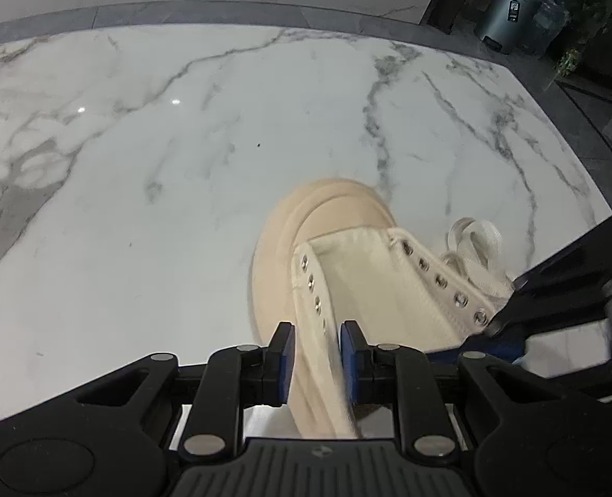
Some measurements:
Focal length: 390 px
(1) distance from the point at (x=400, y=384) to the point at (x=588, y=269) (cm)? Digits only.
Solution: 13
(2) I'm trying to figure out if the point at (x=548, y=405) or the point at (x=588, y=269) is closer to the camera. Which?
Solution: point at (x=548, y=405)
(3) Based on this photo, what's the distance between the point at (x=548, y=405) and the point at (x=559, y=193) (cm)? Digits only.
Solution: 51
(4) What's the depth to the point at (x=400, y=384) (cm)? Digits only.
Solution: 8
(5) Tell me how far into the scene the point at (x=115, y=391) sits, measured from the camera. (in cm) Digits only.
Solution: 8
